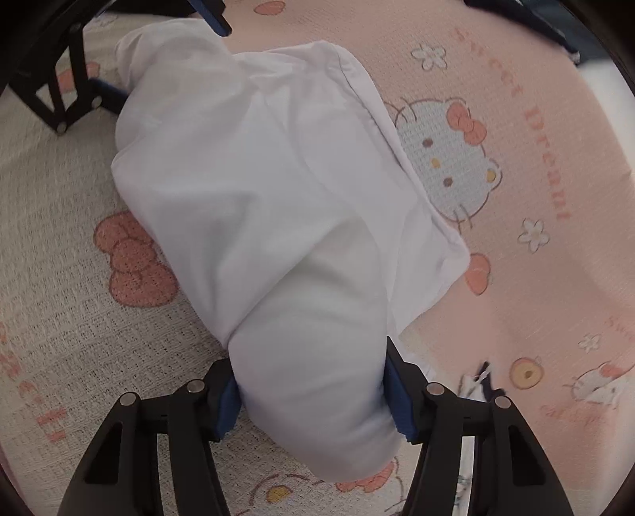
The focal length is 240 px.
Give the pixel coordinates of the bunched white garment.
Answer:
(277, 198)

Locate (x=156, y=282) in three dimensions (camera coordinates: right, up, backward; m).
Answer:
(-0.066, -0.004, -0.085)

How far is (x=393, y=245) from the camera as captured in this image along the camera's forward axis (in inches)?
6.65

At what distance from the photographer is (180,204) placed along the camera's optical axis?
77 mm

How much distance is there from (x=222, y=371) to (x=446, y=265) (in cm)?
20.5

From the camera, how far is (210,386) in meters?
0.07

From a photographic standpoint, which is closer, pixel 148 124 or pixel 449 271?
pixel 148 124

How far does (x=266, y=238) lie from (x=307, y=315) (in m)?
0.03

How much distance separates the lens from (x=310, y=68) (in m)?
0.19

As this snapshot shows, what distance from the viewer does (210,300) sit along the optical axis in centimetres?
8.2

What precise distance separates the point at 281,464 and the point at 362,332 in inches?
2.98

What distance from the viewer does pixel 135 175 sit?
0.245ft

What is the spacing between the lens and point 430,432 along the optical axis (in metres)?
0.06

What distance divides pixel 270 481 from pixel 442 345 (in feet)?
0.57

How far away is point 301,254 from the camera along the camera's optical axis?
3.29 inches

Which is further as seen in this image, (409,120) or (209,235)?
(409,120)

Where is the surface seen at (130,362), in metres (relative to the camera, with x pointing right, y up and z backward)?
(-0.071, -0.034, -0.069)

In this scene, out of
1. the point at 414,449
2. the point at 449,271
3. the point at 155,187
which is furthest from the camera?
the point at 449,271
